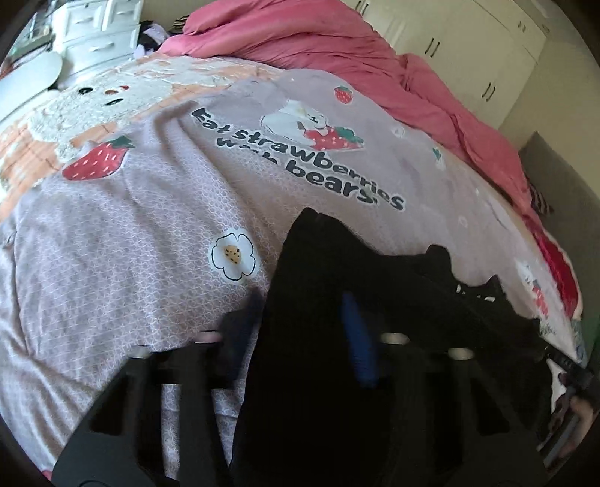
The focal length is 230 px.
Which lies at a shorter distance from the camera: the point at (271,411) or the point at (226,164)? point at (271,411)
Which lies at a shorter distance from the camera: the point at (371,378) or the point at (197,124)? point at (371,378)
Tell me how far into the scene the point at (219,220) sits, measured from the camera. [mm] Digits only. 143
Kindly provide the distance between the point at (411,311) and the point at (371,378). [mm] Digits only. 98
